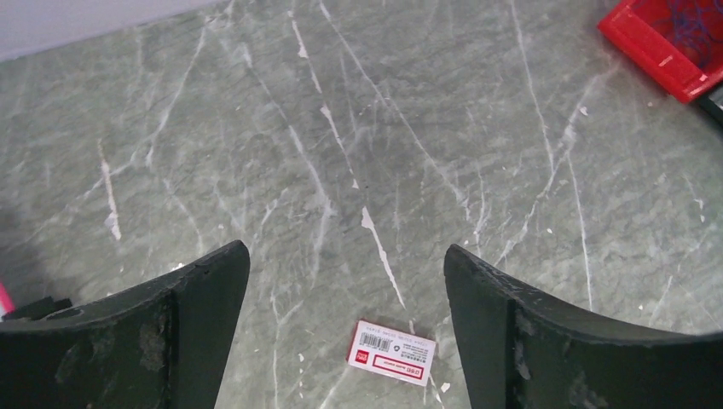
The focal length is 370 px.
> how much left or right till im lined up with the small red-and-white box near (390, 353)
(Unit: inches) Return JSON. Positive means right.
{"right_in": 1.2}
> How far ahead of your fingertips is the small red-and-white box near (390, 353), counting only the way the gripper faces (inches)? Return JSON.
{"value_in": 0.8}
